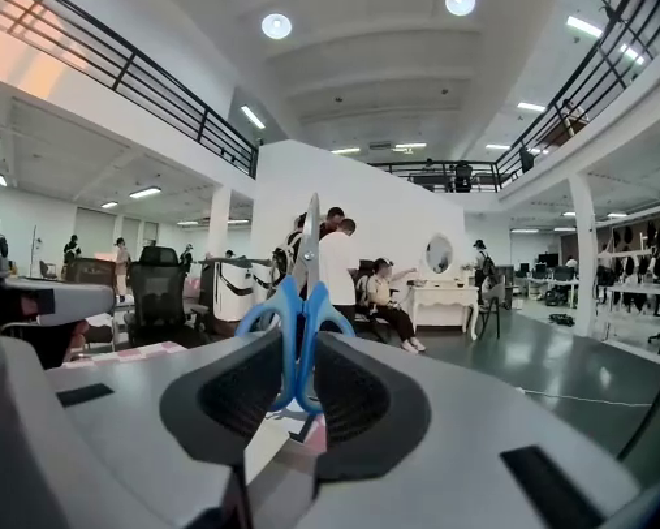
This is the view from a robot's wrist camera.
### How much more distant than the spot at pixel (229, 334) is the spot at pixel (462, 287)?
1.2 ft

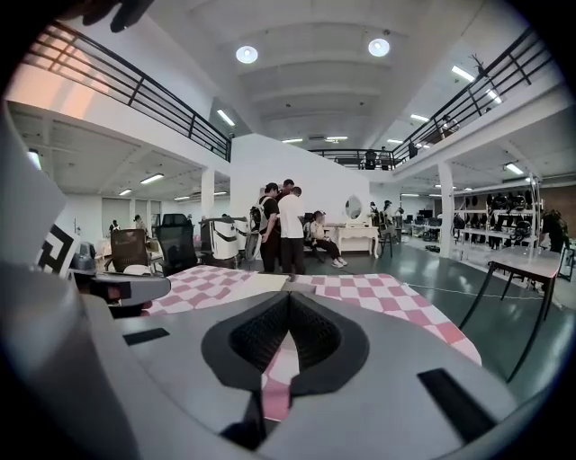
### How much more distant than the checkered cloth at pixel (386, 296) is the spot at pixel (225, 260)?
7.1 ft

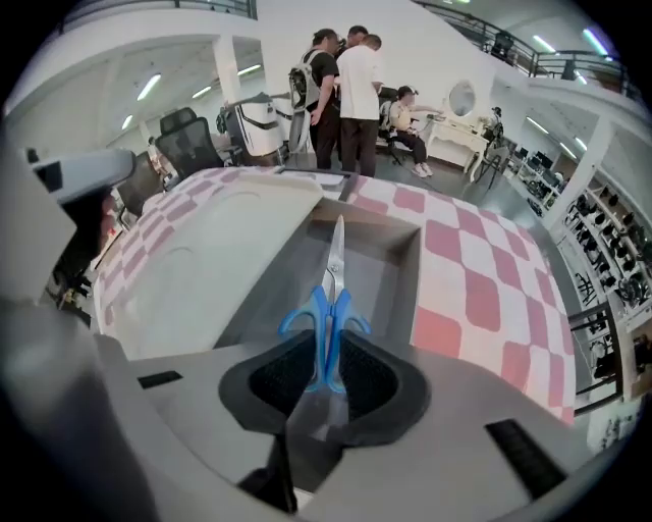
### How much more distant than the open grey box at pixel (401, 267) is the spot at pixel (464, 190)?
5.0 ft

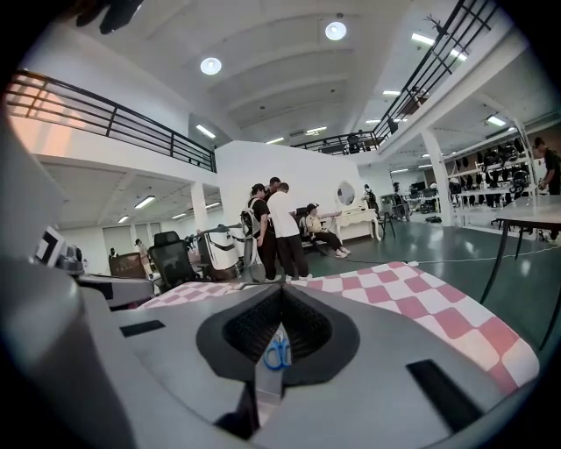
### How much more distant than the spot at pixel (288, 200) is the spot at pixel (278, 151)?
4.9 ft

